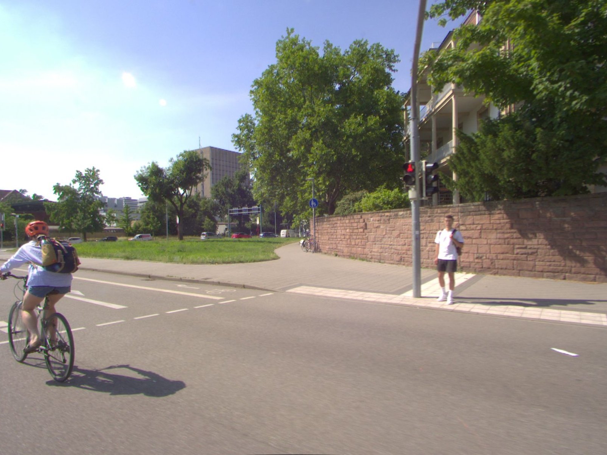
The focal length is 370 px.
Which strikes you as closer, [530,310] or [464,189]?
[530,310]

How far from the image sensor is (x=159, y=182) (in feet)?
144

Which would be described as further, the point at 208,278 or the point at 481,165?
the point at 208,278

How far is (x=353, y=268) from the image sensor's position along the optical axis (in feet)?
49.2

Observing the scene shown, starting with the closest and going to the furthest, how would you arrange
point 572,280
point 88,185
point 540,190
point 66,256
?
1. point 66,256
2. point 572,280
3. point 540,190
4. point 88,185

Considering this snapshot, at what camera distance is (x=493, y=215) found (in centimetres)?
1234

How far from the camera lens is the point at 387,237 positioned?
1630cm

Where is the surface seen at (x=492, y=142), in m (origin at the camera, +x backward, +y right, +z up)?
(-10.16, 5.02, 2.18)

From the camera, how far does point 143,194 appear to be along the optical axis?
147ft

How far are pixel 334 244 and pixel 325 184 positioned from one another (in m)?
6.91

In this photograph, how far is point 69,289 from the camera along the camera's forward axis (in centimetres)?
383

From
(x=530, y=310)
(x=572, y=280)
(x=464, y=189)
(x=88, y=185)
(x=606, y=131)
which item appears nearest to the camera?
(x=530, y=310)

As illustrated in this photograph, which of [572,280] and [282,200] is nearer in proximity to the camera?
[572,280]

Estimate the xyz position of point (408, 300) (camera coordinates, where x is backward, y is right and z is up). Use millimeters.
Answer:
(-8853, 2475, -1662)

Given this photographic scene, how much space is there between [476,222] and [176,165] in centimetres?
3875

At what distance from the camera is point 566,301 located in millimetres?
8437

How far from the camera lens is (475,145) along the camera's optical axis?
12149 mm

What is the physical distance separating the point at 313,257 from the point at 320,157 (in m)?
8.92

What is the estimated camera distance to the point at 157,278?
543 inches

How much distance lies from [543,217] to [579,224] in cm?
87

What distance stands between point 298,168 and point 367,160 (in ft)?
19.3

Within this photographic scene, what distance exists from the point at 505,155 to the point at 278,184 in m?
29.1

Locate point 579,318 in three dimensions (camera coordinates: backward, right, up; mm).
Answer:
(-6975, 5047, -1607)
